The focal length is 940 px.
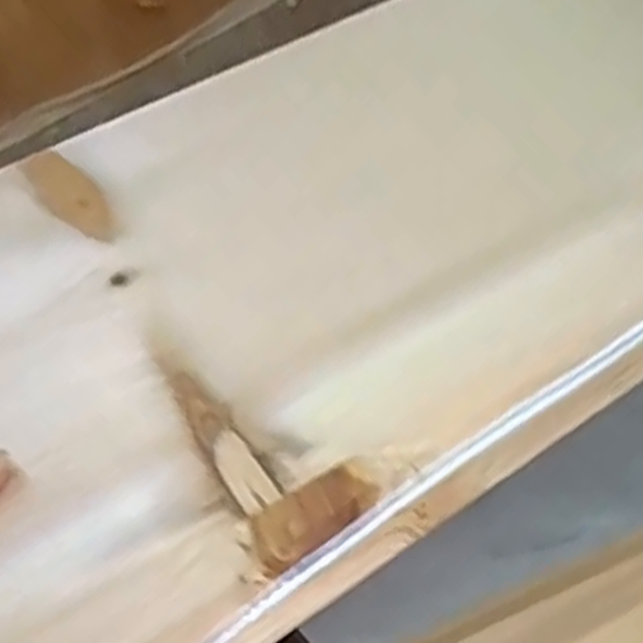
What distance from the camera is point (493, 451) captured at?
0.323 m

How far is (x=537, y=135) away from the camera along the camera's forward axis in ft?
1.306

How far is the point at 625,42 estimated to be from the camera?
424 mm

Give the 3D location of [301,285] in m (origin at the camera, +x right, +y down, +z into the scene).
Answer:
(-0.007, -0.012, 0.360)

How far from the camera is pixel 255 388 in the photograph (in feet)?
1.102

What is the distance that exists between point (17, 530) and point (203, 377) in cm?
8.3

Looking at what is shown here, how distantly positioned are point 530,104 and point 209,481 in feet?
0.691

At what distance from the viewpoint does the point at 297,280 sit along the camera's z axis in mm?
361

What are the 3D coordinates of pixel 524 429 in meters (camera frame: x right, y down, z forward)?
(0.071, 0.039, 0.327)

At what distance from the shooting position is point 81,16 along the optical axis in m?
0.636

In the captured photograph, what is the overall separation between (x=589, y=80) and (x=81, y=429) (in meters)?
0.254

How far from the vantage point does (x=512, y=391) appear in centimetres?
32.9

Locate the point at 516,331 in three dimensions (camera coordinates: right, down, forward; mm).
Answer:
(70, 5, 341)

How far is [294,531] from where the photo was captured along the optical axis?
301 mm

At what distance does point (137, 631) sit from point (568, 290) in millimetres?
193

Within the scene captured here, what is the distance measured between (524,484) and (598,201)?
0.576 feet

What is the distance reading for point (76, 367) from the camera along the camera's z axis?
13.65 inches
